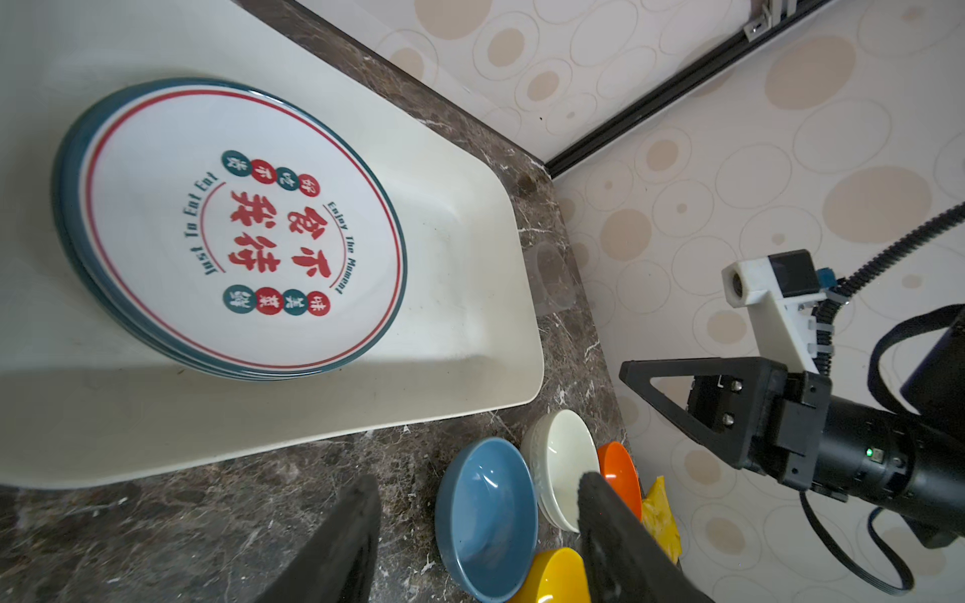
(1) In the picture, would the blue bowl located at 487,520 be moved right or left to get to the top plate located at 232,229?
Solution: left
(2) Relative to the camera, is the top plate located at 232,229 closer or farther than the blue bowl located at 487,520?
Solution: closer
(3) As seen in the frame, should the blue bowl located at 487,520 be carried up or down to reach the top plate located at 232,229?
Solution: up
